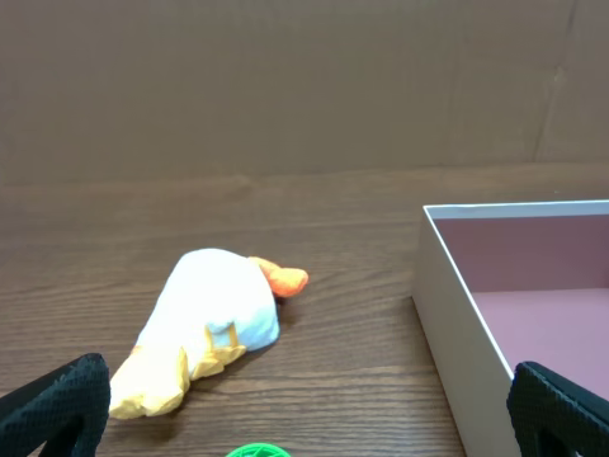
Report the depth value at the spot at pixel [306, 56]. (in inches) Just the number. 20.9
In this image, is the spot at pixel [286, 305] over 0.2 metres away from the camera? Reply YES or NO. YES
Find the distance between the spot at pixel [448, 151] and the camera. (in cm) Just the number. 61.1
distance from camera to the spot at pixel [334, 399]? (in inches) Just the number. 11.1
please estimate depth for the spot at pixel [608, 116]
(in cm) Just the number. 59.1
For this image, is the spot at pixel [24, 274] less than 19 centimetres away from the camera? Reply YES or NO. NO
